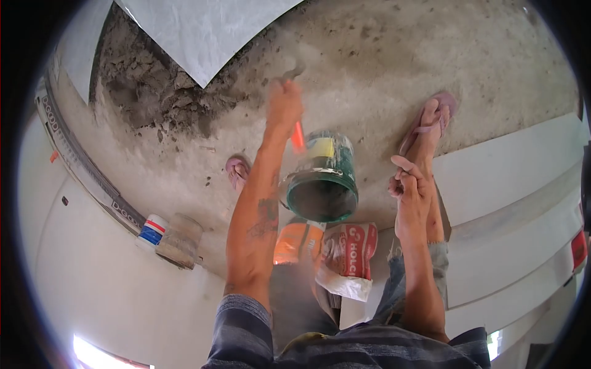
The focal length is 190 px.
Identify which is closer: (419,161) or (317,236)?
(419,161)

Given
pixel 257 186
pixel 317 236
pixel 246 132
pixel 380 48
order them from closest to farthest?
pixel 257 186 → pixel 380 48 → pixel 246 132 → pixel 317 236

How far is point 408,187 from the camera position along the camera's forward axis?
0.835 feet

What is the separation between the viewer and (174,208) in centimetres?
111.8

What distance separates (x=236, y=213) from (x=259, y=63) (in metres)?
0.371

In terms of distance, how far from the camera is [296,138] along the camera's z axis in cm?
35.4

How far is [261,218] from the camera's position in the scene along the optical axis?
0.260 meters

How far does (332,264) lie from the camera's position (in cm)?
75.2

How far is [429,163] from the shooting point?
1.435 feet

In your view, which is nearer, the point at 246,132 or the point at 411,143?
the point at 411,143

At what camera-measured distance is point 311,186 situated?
56.0 centimetres

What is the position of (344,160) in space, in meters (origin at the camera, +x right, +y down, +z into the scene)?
(0.089, -0.063, 0.444)

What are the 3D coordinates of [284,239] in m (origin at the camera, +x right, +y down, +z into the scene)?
(-0.098, 0.227, 0.797)

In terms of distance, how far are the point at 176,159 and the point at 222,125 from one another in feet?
1.135

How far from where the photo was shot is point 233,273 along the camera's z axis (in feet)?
0.718

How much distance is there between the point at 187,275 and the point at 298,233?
2161 millimetres

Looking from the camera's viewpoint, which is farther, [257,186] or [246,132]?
[246,132]

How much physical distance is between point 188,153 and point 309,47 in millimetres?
606

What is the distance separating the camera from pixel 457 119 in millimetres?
412

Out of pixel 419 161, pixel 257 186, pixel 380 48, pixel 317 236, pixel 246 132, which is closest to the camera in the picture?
pixel 257 186

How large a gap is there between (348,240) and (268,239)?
0.648 metres

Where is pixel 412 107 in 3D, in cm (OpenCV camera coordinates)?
(28.8, -21.9, 42.9)

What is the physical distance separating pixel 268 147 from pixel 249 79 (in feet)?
0.921
